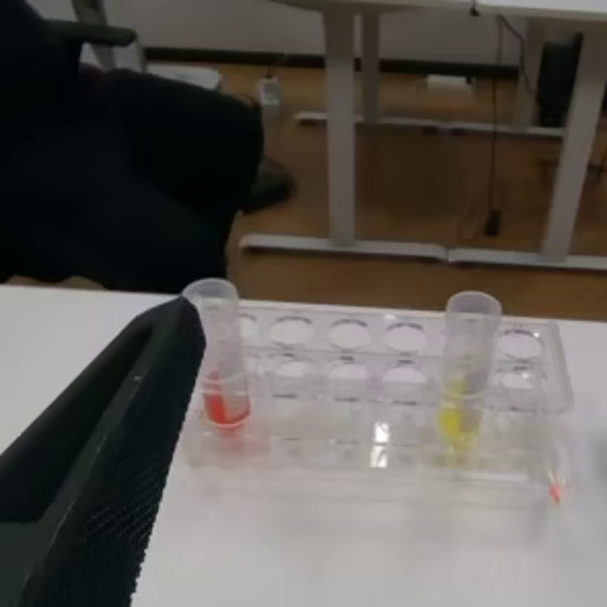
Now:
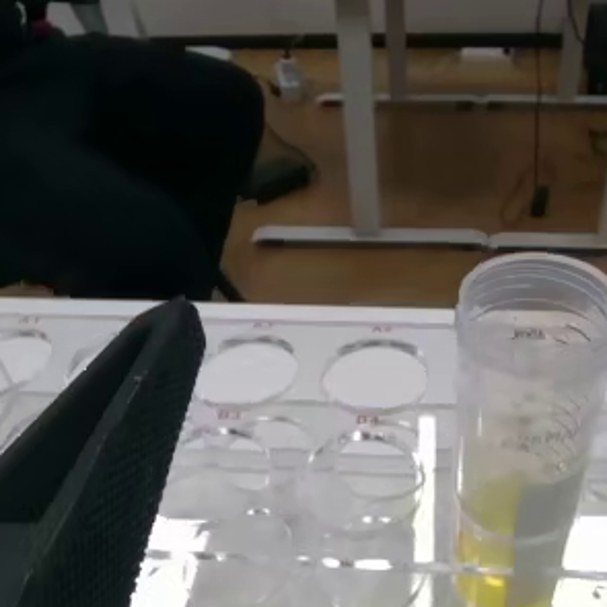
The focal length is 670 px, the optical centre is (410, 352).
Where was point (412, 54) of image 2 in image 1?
[383, 78]
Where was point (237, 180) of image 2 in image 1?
[240, 197]
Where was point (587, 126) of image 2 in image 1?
[537, 155]
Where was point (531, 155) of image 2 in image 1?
[488, 180]
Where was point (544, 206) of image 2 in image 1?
[496, 226]
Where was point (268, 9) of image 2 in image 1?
[249, 28]
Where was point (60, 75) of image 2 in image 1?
[107, 111]
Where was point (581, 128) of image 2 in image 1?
[532, 157]
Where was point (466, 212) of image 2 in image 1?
[428, 229]
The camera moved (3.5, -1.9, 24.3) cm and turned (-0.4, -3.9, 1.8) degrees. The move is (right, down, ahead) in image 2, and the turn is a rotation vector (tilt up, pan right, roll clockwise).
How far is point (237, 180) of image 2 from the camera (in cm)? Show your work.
Same point in image 1: (240, 197)
Lens distortion: small
Corrected for the turn = (240, 197) rotated by (0.4, 3.9, -1.8) degrees = (283, 199)
Shift in x = 283 - 237 = 46 px
Pixels from centre = 283 - 410 = -127 px
Depth = (focal length * move right - pixels from centre * move ahead) / shift = (670 * 3.5 - (-127) * 24.3) / 46 = (2345 - (-3086.1)) / 46 = 5431.1 / 46 = 118.1 cm
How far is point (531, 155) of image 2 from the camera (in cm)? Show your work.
Same point in image 1: (488, 180)
Lens distortion: small
Corrected for the turn = (488, 180) rotated by (0.4, 3.9, -1.8) degrees = (529, 170)
Shift in y = 170 - 155 = 15 px
Pixels from centre = 170 - 352 = -182 px
Depth = (focal length * move down - pixels from centre * move ahead) / shift = (670 * (-1.9) - (-182) * 24.3) / 15 = (-1273 - (-4422.6)) / 15 = 3149.6 / 15 = 210.0 cm
